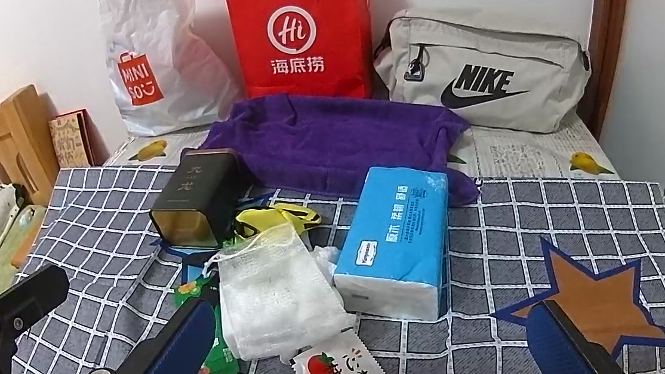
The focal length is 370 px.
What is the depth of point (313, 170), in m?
0.443
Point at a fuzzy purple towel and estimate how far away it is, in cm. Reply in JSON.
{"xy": [298, 143], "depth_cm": 55.6}
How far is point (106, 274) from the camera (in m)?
0.362
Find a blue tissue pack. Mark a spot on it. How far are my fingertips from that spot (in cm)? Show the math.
Where the fingertips would meet: at (374, 296), depth ~ 12.9 cm
Blue tissue pack: at (388, 272), depth ~ 29.5 cm
Ahead = object depth - fingertip depth = 29.5 - 12.9 = 16.6 cm
Right of the fingertips ~ 1.3 cm
Down from the fingertips ~ 2.7 cm
Distance = sqrt(ahead**2 + right**2 + down**2) = sqrt(16.6**2 + 1.3**2 + 2.7**2) = 16.9 cm
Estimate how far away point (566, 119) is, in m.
0.612
